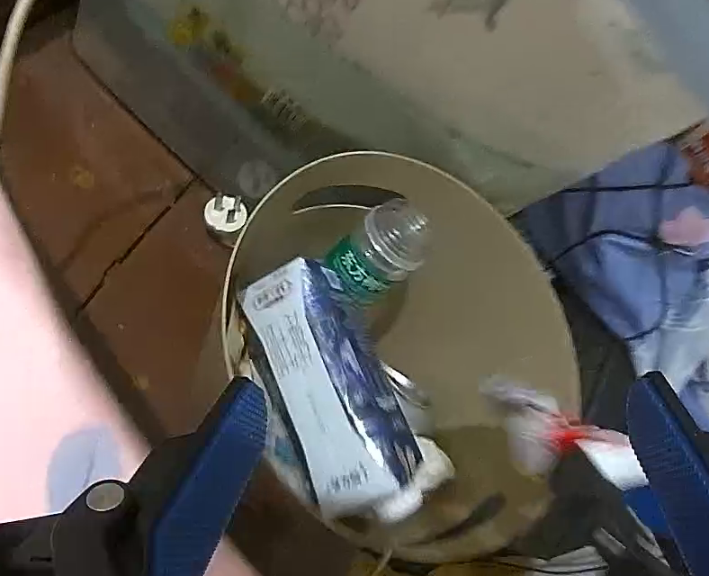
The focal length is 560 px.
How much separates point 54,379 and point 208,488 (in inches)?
4.04

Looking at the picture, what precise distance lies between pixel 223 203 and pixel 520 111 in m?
0.27

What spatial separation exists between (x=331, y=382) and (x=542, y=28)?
197 mm

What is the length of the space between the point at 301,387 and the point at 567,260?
41.7 centimetres

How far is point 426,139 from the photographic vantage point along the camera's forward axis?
0.32 m

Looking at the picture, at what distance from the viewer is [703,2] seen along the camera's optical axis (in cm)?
18.6

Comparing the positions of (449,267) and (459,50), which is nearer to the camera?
(459,50)

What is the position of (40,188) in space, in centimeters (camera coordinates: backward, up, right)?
(-39.9, 7.4, -26.4)

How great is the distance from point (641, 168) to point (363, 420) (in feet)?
1.48

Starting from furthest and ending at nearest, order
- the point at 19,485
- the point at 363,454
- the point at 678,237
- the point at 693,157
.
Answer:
the point at 693,157 > the point at 678,237 > the point at 363,454 > the point at 19,485

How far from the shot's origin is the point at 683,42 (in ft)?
0.67

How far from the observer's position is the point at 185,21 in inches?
13.16

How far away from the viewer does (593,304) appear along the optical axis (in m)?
0.61

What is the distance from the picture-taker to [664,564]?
0.14 meters

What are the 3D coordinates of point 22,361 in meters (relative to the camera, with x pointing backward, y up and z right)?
(-0.158, -0.026, -0.111)

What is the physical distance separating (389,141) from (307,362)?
15.0cm

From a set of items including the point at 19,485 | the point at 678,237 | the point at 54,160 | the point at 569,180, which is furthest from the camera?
the point at 678,237

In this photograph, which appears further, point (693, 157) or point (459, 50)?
point (693, 157)

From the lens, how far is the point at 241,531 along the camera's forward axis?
0.40 metres

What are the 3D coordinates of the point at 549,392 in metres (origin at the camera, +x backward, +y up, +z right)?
(-0.318, -0.066, 0.117)

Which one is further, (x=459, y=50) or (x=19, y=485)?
(x=459, y=50)

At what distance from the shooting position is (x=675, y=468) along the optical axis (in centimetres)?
8.1

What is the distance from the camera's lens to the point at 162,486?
8.2cm
